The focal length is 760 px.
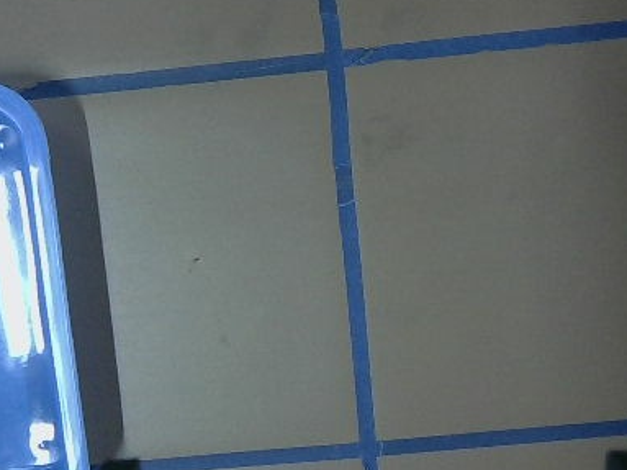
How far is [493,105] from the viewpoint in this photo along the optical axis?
0.44 m

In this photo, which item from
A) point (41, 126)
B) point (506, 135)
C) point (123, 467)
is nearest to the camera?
point (123, 467)

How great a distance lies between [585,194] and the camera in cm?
44.8

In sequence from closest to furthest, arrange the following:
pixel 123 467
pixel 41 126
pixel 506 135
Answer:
1. pixel 123 467
2. pixel 41 126
3. pixel 506 135

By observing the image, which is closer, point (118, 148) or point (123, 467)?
point (123, 467)

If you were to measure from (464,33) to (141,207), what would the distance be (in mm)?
214

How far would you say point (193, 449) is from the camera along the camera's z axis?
48.3 cm

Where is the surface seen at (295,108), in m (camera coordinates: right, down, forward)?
(-0.011, -0.074, 0.442)

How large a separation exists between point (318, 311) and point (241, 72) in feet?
0.49

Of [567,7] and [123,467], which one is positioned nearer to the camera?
[123,467]

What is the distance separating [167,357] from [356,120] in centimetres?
18.5

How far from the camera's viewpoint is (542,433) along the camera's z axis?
18.78 inches

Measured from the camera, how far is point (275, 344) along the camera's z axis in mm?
469

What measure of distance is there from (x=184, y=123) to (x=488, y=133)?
178mm

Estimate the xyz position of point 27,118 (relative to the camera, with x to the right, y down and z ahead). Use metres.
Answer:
(-0.157, -0.064, 0.414)

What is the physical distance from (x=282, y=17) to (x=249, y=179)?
0.315ft

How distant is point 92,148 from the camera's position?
1.471 ft

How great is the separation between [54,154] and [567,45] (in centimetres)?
30.5

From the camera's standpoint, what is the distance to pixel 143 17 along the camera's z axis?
43.3 centimetres

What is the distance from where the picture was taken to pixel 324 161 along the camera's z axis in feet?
1.47

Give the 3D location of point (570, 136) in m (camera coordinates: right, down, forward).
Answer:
(0.150, -0.057, 0.442)

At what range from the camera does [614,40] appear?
16.96 inches

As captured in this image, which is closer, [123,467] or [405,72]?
[123,467]
